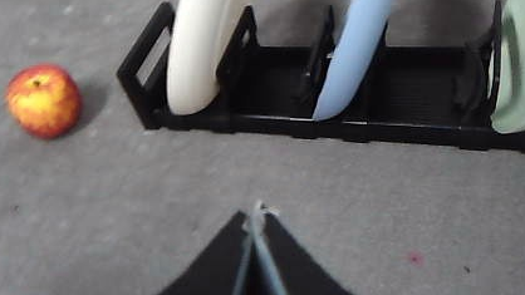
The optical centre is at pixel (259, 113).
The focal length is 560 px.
Q: Provide the 3D position vector of the apple in the camera's frame, axes x right, y down, z forward, in inches.
A: [-8.4, -0.5, 22.2]
